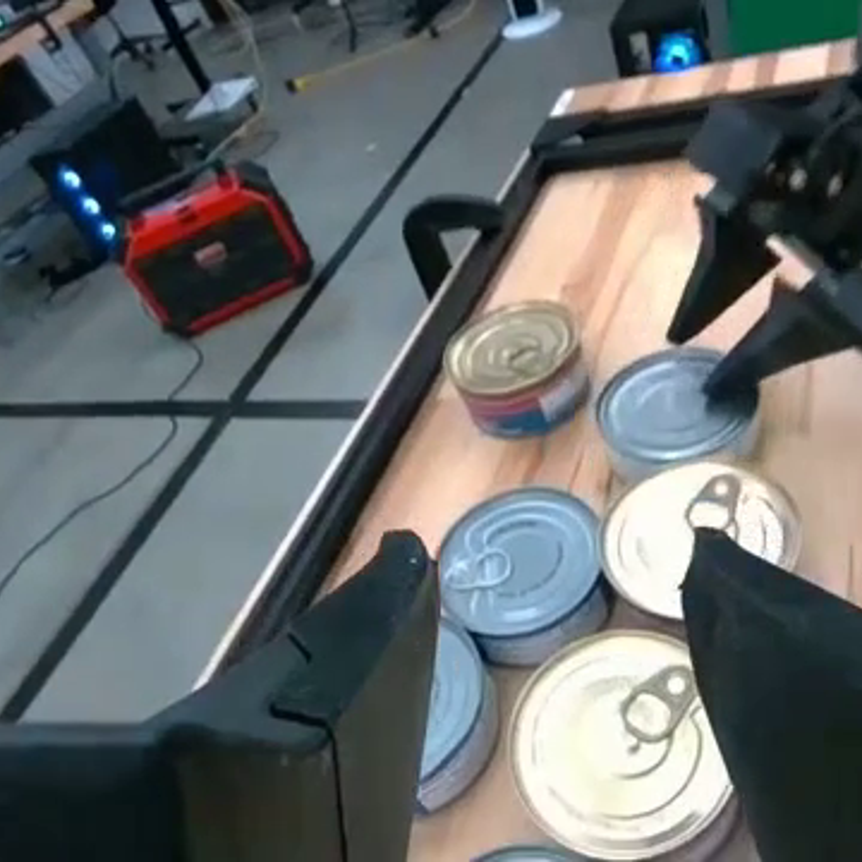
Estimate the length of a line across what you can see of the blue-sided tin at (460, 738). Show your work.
True size ≈ 6.4 cm
Opposite edges: (453, 798), (473, 644)
Size in the image = √((473 − 453)² + (798 − 644)²) = 155 px
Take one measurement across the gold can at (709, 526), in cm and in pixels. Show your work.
True size ≈ 8.7 cm
Opposite edges: (606, 575), (784, 492)
Size in the image = √((784 − 606)² + (575 − 492)²) = 196 px
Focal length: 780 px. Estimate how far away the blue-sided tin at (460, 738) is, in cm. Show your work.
Distance = focal length × true size ÷ size in the image = 780 × 6.4 ÷ 155 = 32.2 cm
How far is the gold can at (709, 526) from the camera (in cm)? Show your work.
Distance = focal length × true size ÷ size in the image = 780 × 8.7 ÷ 196 = 34.6 cm
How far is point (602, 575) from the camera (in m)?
0.36
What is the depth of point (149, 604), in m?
1.74
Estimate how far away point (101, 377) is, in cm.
261.3
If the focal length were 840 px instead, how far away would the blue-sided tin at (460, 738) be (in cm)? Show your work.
Distance = focal length × true size ÷ size in the image = 840 × 6.4 ÷ 155 = 34.7 cm
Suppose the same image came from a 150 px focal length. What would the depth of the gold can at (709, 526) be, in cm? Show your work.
Distance = focal length × true size ÷ size in the image = 150 × 8.7 ÷ 196 = 6.7 cm
